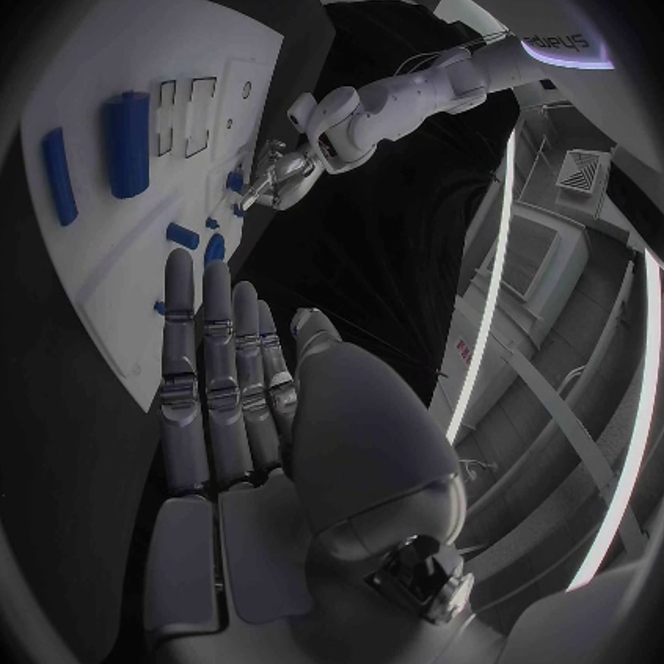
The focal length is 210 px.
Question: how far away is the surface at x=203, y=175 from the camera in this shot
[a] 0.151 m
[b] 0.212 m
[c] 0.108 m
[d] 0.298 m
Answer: b

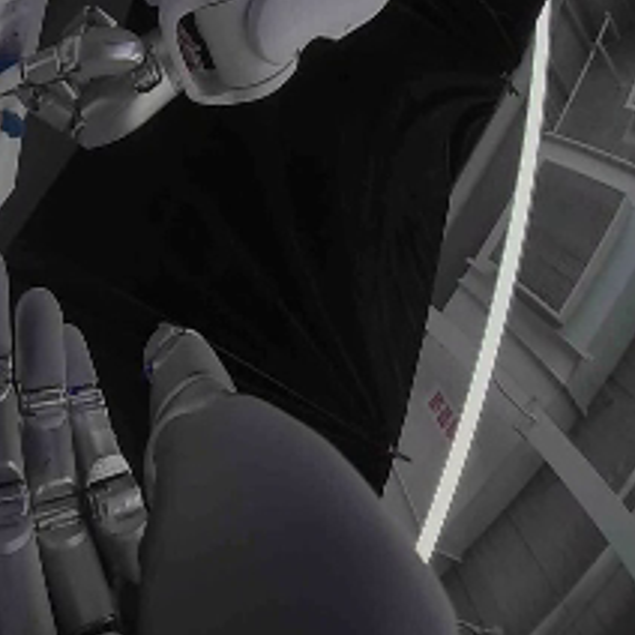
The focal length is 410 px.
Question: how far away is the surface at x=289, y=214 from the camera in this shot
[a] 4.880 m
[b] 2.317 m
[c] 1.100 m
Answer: c

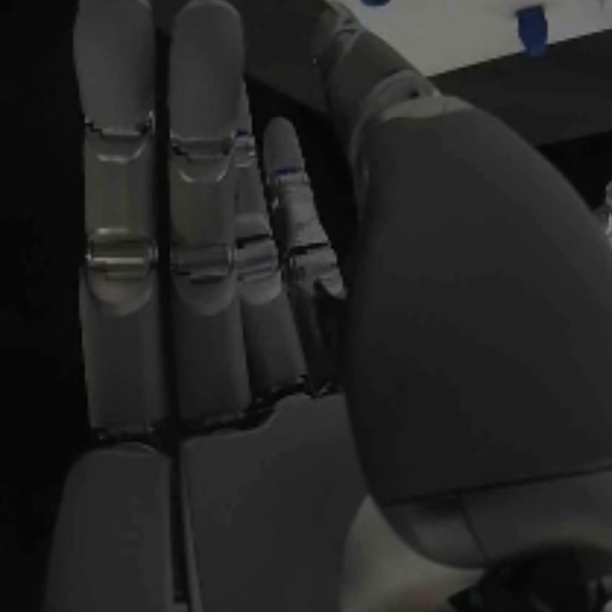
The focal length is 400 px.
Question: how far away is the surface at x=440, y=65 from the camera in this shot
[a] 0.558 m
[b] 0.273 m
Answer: b

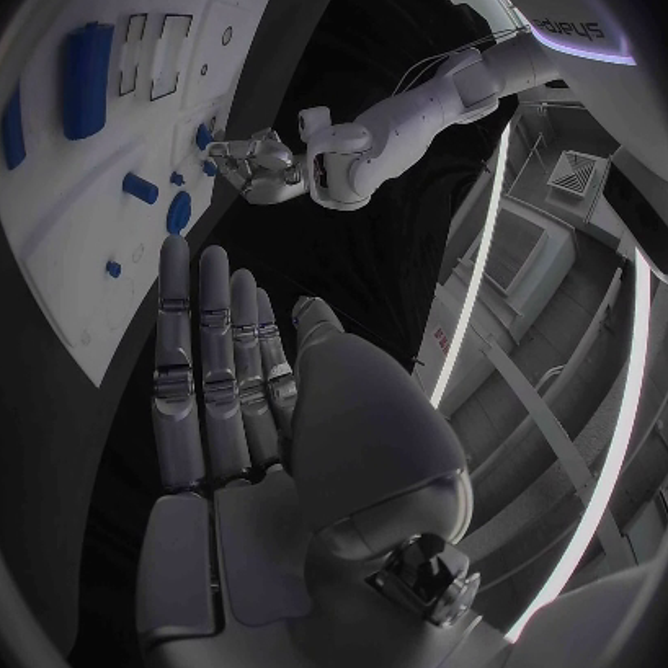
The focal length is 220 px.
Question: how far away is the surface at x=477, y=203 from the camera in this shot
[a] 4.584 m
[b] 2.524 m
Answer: b

